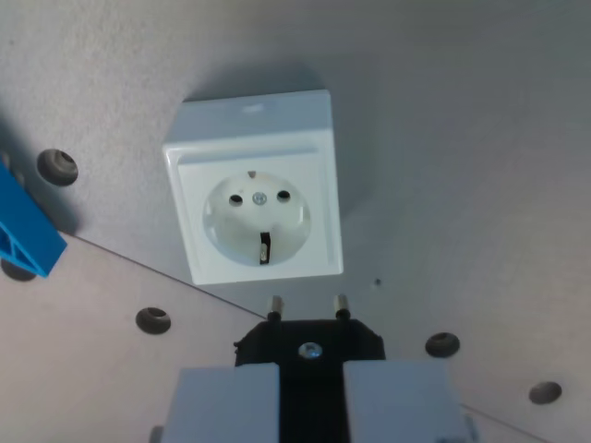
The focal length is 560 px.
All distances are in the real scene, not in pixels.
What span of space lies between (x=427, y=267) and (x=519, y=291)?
49 millimetres

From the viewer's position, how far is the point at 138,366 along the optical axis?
1.018 ft

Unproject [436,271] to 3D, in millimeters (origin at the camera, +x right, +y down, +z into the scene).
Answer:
(69, 23, 277)

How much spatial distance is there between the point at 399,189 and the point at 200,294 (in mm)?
112

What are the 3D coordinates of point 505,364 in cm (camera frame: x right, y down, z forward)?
(11.3, 7.5, 30.6)

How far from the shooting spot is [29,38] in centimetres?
22.8

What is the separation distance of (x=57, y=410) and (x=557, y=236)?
0.934 ft

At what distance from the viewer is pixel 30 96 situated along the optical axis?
0.784 ft

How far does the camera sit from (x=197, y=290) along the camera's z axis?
28.5cm

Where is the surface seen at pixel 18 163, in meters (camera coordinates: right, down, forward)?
(-0.123, -0.027, 0.254)

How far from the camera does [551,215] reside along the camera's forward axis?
262 mm

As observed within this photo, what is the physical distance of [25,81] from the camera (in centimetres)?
23.6

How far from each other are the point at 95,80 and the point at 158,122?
29mm

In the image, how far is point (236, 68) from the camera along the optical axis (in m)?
0.231

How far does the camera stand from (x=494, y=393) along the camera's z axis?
316 mm

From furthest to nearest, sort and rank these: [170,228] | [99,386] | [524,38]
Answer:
[99,386] > [170,228] > [524,38]

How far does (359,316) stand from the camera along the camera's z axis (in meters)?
0.291

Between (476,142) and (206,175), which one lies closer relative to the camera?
(206,175)

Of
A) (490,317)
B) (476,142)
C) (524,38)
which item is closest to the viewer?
(524,38)

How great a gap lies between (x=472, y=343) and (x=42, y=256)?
0.215m

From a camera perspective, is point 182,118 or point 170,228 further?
point 170,228

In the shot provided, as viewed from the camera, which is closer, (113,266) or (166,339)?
(113,266)

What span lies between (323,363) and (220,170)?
10.2 cm
